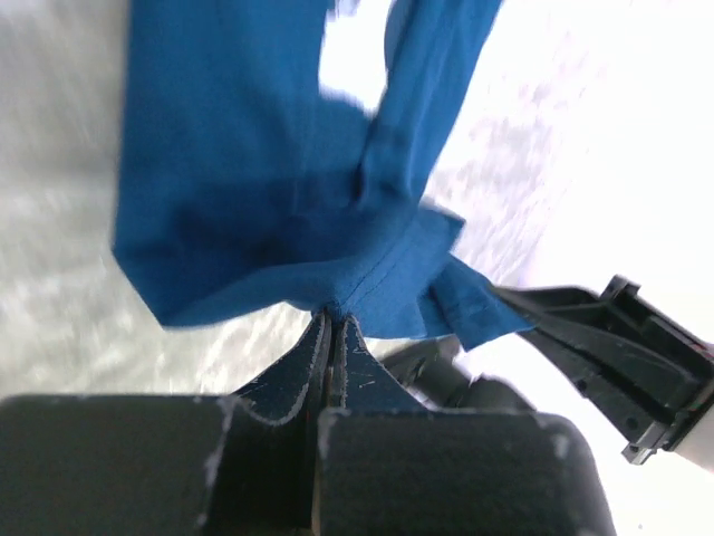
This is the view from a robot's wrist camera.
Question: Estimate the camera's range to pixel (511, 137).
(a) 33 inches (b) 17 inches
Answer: b

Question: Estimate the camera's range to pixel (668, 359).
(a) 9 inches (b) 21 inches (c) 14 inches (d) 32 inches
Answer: a

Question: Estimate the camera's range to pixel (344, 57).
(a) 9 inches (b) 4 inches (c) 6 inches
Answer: a

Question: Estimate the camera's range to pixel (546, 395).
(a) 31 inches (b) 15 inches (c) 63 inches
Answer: a

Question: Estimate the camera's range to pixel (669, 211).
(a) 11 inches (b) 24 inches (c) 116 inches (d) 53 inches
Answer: b

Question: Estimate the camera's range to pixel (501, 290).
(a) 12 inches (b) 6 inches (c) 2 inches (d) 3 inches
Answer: a

